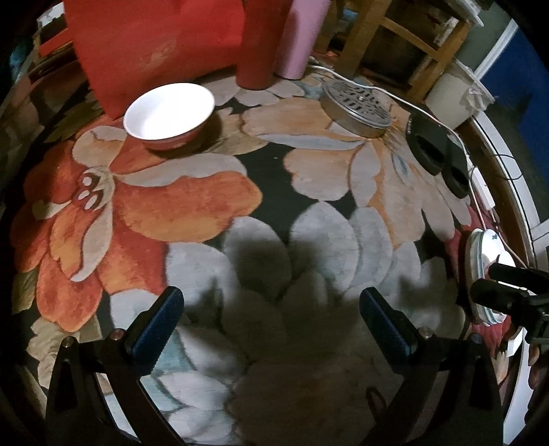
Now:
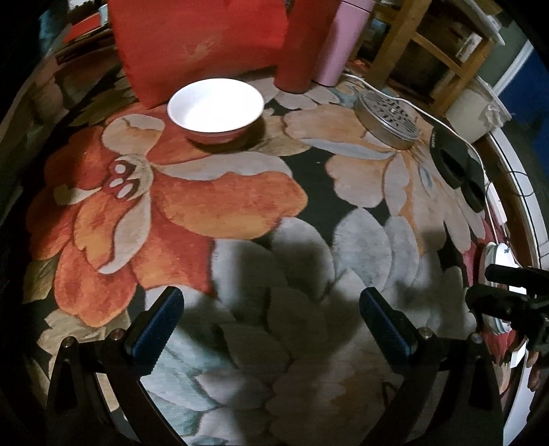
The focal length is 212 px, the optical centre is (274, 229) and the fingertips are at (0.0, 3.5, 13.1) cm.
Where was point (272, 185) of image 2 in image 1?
[226, 185]
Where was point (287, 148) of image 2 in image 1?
[243, 146]
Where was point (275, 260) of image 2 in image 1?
[227, 261]
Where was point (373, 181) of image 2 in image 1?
[338, 173]
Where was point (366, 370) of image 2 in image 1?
[336, 372]
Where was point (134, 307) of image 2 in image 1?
[102, 311]
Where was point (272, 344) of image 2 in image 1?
[229, 346]
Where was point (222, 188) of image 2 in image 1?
[176, 192]
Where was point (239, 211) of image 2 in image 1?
[192, 214]
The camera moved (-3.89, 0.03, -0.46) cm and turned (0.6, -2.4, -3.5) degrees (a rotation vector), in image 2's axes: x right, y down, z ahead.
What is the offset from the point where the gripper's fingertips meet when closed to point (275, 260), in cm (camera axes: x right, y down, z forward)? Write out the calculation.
Match in image 1: (227, 261)
Lens distortion: small
Without the rotation = (227, 261) rotated by (-0.6, 2.4, 3.5) degrees = (234, 260)
Shift in x = 234 − 275 = -41 px
Pixels from centre = 234 − 274 = -40 px
Depth = (focal length × move right − pixels from centre × move ahead) ÷ shift = (212 × (-3.89) − (-40) × (-0.46)) ÷ (-41) = (-824.68 − 18.4) ÷ (-41) = -843.08 ÷ (-41) = 20.6 cm
Right of the camera = (x − centre x) × depth ÷ focal length = (275 − 274) × 20.6 ÷ 212 = 0.1 cm
Down from the camera = (y − centre y) × depth ÷ focal length = (260 − 229) × 20.6 ÷ 212 = 3.0 cm
Offset = (right, down, depth) − fingertips = (0.1, 3.0, 20.6) − (0.0, 3.5, 13.1) = (0.1, -0.5, 7.5) cm
If I closed now, would that point be between the fingertips? no
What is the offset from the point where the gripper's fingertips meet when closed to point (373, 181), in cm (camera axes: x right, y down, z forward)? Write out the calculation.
Match in image 1: (338, 173)
Lens distortion: too large to triangulate
Depth ≈ 27.1 cm
Right of the camera ≈ 14.1 cm
Down from the camera ≈ -6.7 cm
Offset = (right, down, depth) − fingertips = (14.1, -6.7, 27.1) − (0.0, 3.5, 13.1) = (14.1, -10.2, 14.0) cm
If I closed now, would that point be between the fingertips? no
